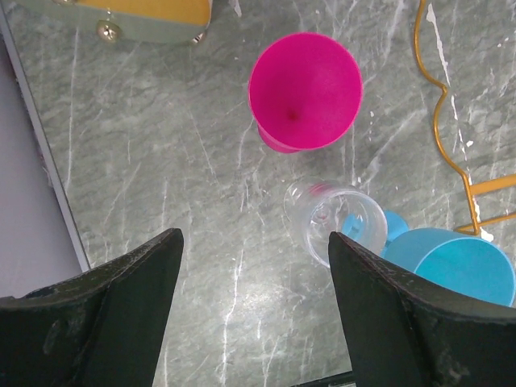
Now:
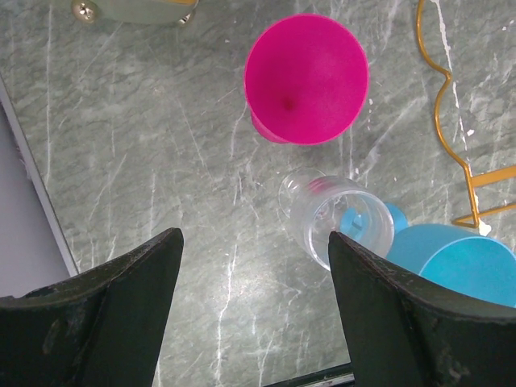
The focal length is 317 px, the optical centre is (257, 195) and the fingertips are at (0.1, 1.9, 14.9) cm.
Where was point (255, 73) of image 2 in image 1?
[260, 86]
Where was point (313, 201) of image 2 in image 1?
[311, 201]
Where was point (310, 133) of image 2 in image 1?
[311, 140]
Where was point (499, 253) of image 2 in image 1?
[492, 255]
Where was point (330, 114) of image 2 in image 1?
[330, 122]
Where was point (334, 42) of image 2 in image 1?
[330, 57]
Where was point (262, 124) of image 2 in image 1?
[266, 132]
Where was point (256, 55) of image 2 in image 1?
[260, 69]
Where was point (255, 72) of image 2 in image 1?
[260, 86]
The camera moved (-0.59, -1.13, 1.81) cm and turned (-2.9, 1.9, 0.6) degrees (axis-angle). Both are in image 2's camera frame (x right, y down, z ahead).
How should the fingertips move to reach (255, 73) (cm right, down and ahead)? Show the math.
Same point in image 1: (260, 86)
Lens distortion: small
With the camera's turn undone = (260, 86) rotated by (2.9, -1.9, -0.6) degrees = (248, 68)
Parallax in x = 248 − 255 = -7 px, too small to triangulate
Depth ≈ 22.8 cm
Right of the camera = (x − centre x) × depth / focal length = (255 − 257) × 22.8 / 317 = -0.1 cm
Down from the camera = (y − centre y) × depth / focal length = (73 − 195) × 22.8 / 317 = -8.8 cm
Offset = (right, down, depth) − fingertips = (-0.1, -8.8, 22.8) − (0.1, 1.9, 14.9) = (-0.2, -10.7, 7.9) cm
Between the fingers? no
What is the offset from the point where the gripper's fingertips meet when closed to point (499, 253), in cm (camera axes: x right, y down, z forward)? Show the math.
Same point in image 1: (492, 255)
Lens distortion: small
With the camera's turn undone = (492, 255) rotated by (2.9, -1.9, -0.6) degrees = (475, 235)
Parallax in x = 475 − 499 = -24 px
Pixels from centre = 475 − 257 = 218 px
Depth = (focal length × move right − pixels from centre × move ahead) / parallax = (317 × (-0.59) − 218 × 1.81) / (-24) = (-187.03 − 394.58) / (-24) = -581.61 / (-24) = 24.2 cm
Right of the camera ≈ 18.8 cm
Down from the camera ≈ 4.5 cm
Offset = (right, down, depth) − fingertips = (18.8, 4.5, 24.2) − (0.1, 1.9, 14.9) = (18.7, 2.6, 9.3) cm
Between the fingers? no
